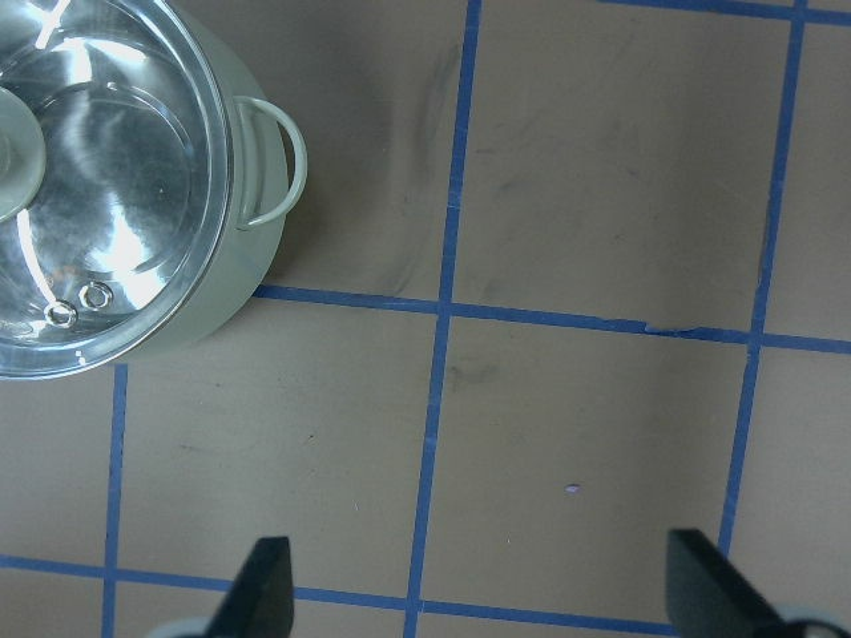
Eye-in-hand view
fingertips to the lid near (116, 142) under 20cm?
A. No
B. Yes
A
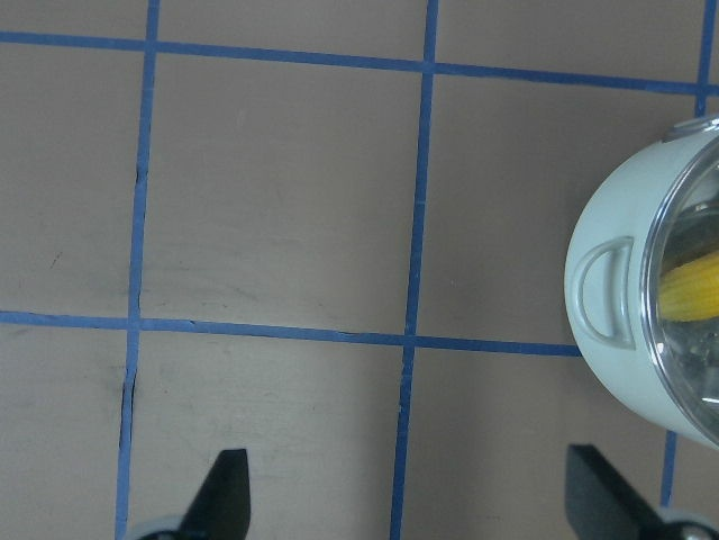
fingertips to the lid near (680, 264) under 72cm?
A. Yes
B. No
A
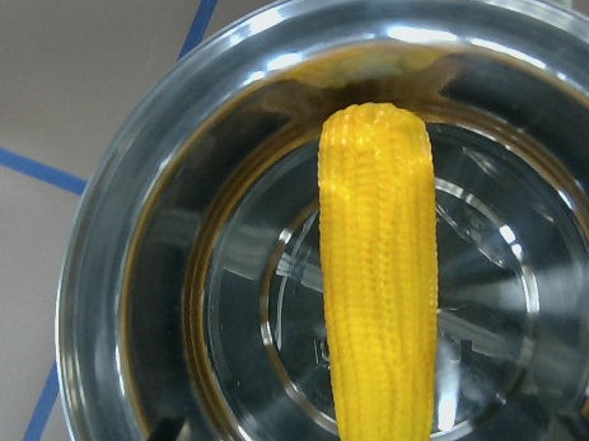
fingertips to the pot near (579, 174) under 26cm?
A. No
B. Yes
B
